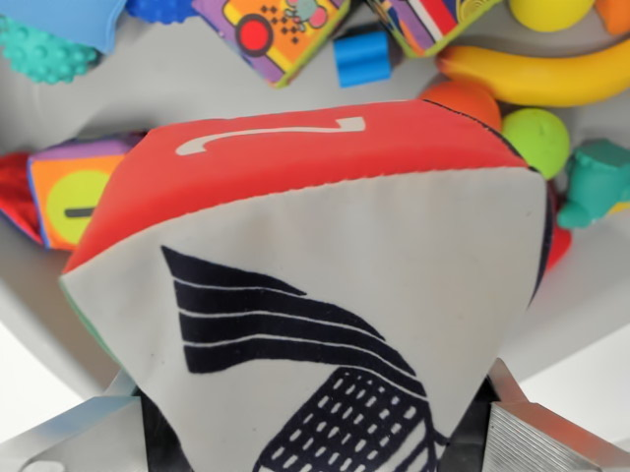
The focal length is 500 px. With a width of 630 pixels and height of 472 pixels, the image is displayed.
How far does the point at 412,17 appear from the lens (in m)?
0.330

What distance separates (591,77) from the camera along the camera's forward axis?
1.244 ft

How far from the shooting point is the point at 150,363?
0.303 feet

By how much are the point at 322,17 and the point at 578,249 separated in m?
0.301

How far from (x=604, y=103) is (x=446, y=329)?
403 millimetres

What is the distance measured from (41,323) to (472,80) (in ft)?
1.235

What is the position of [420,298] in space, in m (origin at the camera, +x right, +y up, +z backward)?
(0.018, -0.011, -0.093)

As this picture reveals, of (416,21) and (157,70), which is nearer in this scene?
(416,21)

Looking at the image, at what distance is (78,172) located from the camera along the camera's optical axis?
1.220 feet

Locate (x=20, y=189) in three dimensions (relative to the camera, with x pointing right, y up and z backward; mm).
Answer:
(-235, 38, -391)

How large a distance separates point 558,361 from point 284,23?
1.154 ft

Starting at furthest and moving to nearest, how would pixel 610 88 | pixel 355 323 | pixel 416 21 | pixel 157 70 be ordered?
pixel 157 70
pixel 610 88
pixel 416 21
pixel 355 323

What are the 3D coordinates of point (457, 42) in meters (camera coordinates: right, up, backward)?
(0.110, 0.159, -0.407)

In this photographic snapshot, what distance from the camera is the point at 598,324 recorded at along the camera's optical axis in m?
0.430

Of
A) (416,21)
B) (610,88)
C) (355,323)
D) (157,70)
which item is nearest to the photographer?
(355,323)

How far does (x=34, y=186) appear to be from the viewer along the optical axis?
37.5 cm

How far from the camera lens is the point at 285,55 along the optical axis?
33.8 cm

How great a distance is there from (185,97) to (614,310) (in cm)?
40.9

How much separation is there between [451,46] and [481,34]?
3.0cm

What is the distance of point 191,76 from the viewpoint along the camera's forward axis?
421 mm

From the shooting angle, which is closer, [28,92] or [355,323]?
[355,323]

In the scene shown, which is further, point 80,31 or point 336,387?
point 80,31

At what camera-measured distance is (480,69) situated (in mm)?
384
